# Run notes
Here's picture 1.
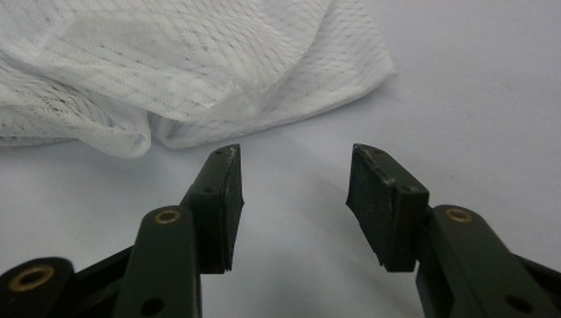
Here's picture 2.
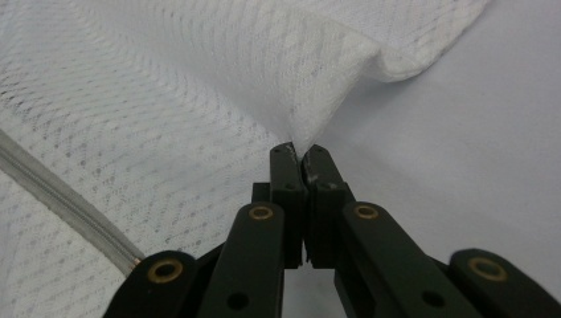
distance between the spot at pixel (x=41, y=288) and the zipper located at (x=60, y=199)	4.0 cm
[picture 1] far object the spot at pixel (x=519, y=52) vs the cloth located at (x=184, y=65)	the spot at pixel (x=519, y=52)
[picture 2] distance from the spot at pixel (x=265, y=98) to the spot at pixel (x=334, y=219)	7.9 cm
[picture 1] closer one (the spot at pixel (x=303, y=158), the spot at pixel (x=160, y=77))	the spot at pixel (x=160, y=77)
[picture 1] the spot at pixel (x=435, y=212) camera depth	7.1 cm
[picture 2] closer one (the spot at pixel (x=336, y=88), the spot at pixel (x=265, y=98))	the spot at pixel (x=336, y=88)
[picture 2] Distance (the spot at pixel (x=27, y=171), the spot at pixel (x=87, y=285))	8.3 cm
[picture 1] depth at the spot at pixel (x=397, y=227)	7.5 cm
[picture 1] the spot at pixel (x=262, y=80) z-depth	13.2 cm
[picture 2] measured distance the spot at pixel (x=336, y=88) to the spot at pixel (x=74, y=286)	13.1 cm
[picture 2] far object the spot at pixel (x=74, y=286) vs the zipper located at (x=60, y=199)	the zipper located at (x=60, y=199)
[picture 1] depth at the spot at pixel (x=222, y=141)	15.9 cm
